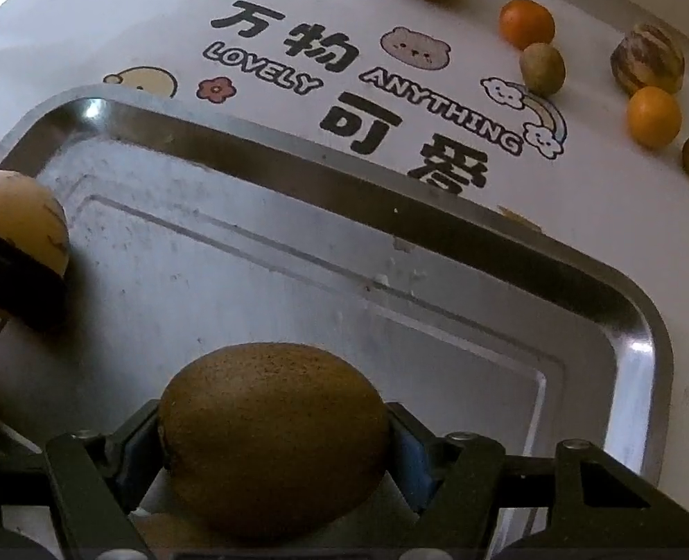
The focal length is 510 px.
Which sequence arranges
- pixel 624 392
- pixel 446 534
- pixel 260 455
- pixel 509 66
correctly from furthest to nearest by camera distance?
pixel 509 66, pixel 624 392, pixel 260 455, pixel 446 534

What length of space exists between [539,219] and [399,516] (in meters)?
0.141

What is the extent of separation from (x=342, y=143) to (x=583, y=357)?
13.9 cm

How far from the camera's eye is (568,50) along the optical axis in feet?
0.933

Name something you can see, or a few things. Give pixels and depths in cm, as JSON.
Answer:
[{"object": "melon", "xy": [20, 220], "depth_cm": 14.9}, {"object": "brown kiwi", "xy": [273, 439], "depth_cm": 11.1}]

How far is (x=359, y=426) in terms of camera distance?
11.8 centimetres

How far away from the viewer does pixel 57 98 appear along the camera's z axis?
21.0 centimetres

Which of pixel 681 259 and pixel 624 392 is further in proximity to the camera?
pixel 681 259

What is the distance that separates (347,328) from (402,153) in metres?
0.089

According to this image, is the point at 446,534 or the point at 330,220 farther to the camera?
the point at 330,220

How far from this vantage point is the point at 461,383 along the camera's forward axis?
18.3 cm

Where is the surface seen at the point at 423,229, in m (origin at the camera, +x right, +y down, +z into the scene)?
(0.032, -0.020, 0.205)

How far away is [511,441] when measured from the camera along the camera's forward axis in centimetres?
17.5

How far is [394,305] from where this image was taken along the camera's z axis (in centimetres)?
19.4

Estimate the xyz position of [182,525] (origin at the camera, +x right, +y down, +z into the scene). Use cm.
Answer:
(-3.9, 6.2, 11.6)

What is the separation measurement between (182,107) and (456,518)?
0.202m

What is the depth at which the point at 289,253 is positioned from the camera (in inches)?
7.84

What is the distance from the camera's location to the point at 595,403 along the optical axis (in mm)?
184
